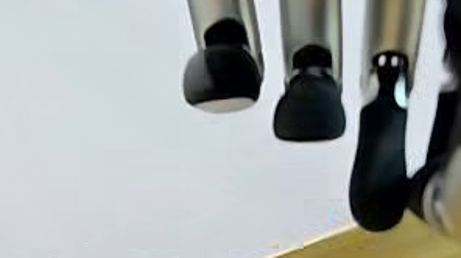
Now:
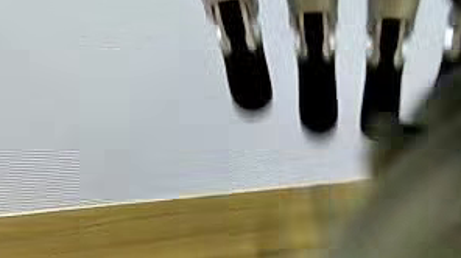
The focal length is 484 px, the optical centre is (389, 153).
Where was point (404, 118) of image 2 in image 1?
on the gripper
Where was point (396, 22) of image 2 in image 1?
on the gripper
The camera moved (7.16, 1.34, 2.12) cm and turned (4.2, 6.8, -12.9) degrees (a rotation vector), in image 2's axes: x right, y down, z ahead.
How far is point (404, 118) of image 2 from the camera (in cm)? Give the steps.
Match in image 1: it moves with the camera, so can't triangulate
Depth ≈ 8.8 cm
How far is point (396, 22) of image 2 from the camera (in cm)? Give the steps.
Match in image 1: it moves with the camera, so can't triangulate
Depth ≈ 12.4 cm
